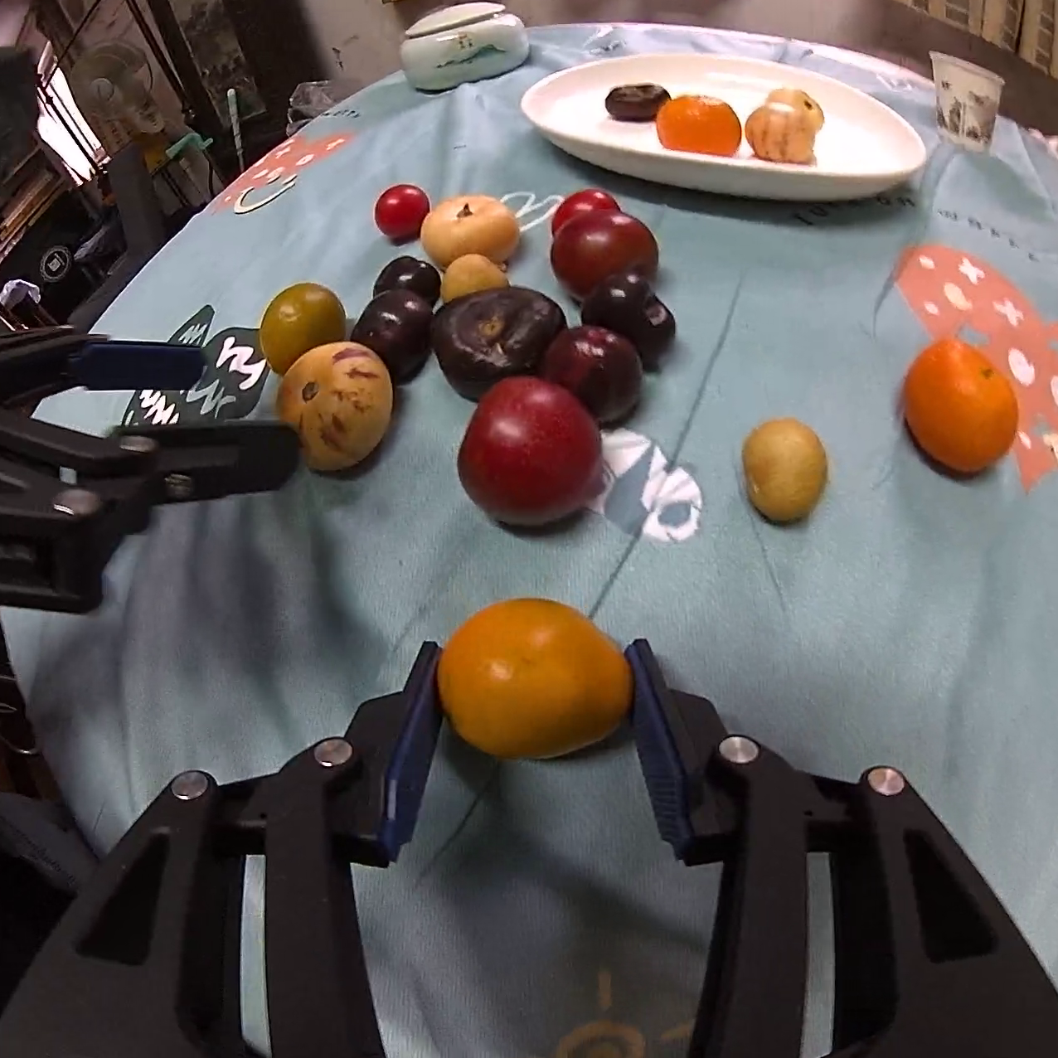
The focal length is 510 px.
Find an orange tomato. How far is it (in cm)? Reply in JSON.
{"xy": [535, 677], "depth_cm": 9.6}
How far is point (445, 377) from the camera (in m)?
0.174
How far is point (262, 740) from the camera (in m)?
0.133
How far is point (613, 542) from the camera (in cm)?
14.5
